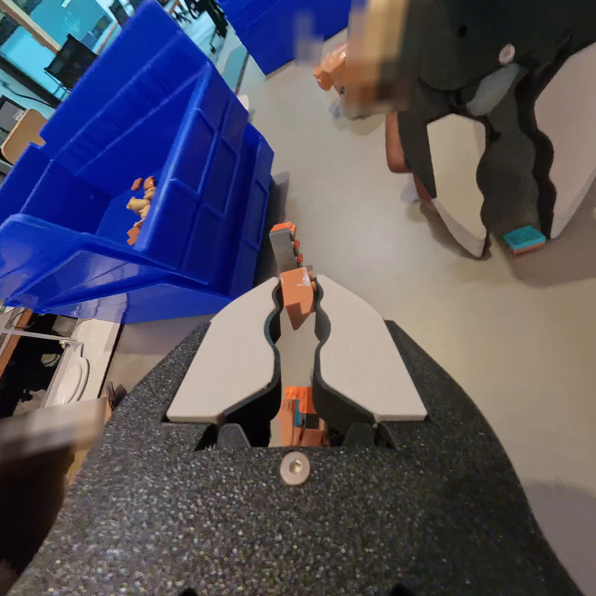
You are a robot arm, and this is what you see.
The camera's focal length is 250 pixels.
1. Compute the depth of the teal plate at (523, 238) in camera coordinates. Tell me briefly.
It's 16.2 cm away.
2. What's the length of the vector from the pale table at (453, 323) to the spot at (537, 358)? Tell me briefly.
Just about 4.5 cm.
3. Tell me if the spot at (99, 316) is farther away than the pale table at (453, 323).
Yep
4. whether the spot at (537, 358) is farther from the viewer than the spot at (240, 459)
Yep
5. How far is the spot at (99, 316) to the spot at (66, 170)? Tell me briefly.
My estimate is 21.5 cm.
